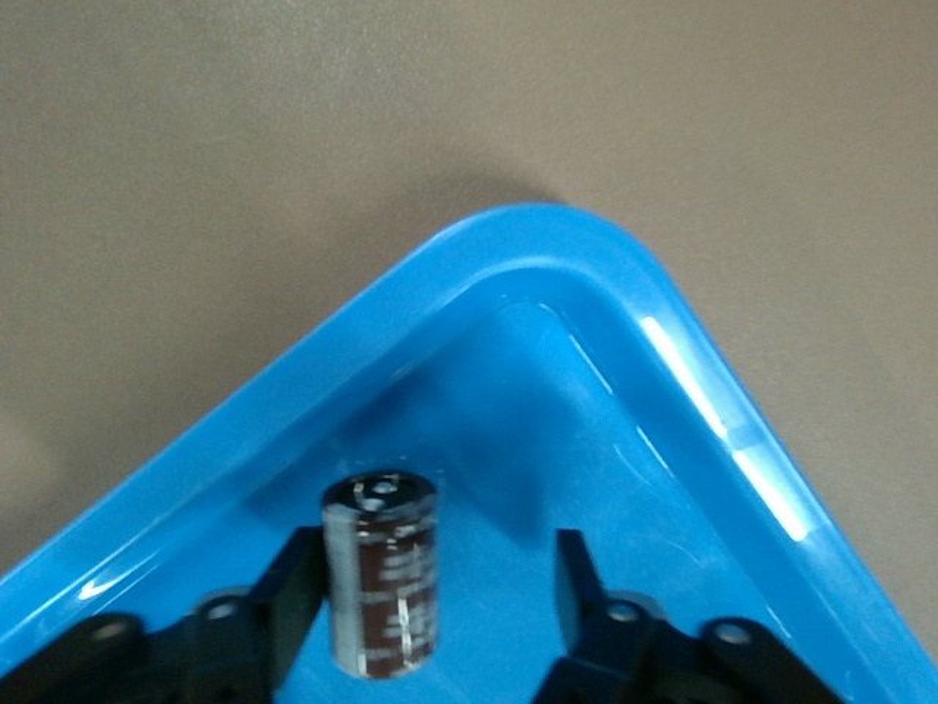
**Question:** If I'm the end effector, what's the offset to the tray at pixel (529, 365) from my fingertips? (in m) Digits only. Use signs: + is right and up and forward.
**Answer:** (0.03, 0.06, 0.00)

**Question:** Give me the fingertip distance to the capacitor at pixel (378, 514). (in m) Digits only.
**Answer:** 0.04

